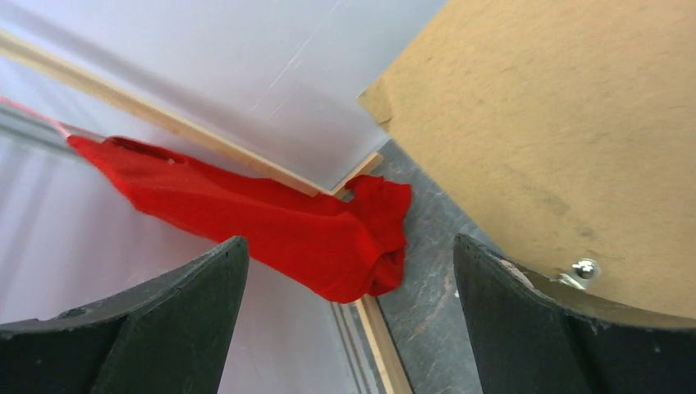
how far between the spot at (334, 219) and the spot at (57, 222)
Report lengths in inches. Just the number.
13.9
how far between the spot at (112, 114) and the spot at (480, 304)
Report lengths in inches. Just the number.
22.3
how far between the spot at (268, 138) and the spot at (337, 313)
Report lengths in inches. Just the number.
13.3
